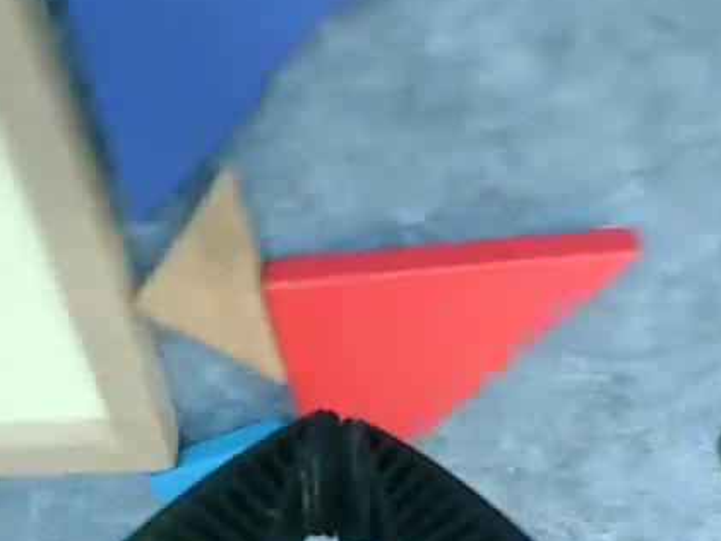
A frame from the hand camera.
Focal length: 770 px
What distance separates the dark blue triangle @ column 190, row 33 from the tan triangle @ column 214, row 290? -> around 1.8 inches
camera distance: the dark blue triangle @ column 190, row 33 less than the tan triangle @ column 214, row 290? -> yep
Of the spot at column 555, row 517 and the red triangle @ column 423, row 317, which sits deeper in the scene? -> the spot at column 555, row 517
I want to know how far the spot at column 125, row 101 is from the camera. -> around 4.7 inches
Checking: how far is the spot at column 600, row 52 from my camera right now? -> around 4.9 inches
Is it the spot at column 244, row 137 or the spot at column 709, row 392 that's closer to the camera? -> the spot at column 244, row 137
Q: distance between the spot at column 709, row 392 and the red triangle @ column 423, row 317? -> around 2.8 inches
